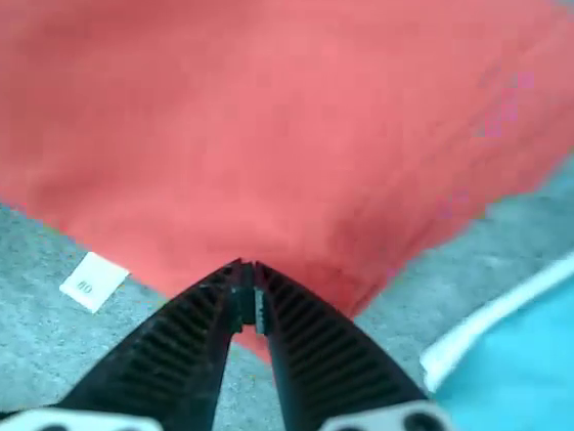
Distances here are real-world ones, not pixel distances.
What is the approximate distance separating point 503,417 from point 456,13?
5.48 inches

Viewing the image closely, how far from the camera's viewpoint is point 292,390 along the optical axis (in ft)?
0.293

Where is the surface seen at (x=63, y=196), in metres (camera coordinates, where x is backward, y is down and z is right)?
(-0.181, -0.008, -0.087)

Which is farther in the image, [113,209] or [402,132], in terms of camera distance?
[113,209]

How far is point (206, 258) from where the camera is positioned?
0.189m

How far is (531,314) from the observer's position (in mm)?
172

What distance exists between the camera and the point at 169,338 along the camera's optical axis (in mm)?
100

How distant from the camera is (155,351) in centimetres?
9.5

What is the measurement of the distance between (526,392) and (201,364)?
13.1cm

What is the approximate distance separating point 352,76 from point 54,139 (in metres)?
0.109

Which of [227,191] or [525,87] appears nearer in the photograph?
[525,87]

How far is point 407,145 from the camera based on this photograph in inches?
6.42

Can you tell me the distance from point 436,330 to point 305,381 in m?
0.130

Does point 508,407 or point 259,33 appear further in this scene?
point 508,407

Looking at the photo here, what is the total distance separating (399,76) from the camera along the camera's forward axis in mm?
152

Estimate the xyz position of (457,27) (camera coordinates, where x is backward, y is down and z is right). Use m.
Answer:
(-0.144, -0.058, 0.053)

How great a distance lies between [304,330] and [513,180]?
10.6 cm

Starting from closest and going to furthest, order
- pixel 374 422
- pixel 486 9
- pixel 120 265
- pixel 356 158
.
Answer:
pixel 374 422, pixel 486 9, pixel 356 158, pixel 120 265

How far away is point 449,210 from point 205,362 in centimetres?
11.5

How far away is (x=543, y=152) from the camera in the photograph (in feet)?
0.531

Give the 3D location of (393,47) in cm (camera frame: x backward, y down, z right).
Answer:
(-14.8, -5.3, 3.4)

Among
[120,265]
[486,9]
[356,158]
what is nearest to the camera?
[486,9]

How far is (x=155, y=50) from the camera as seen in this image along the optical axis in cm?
15.2
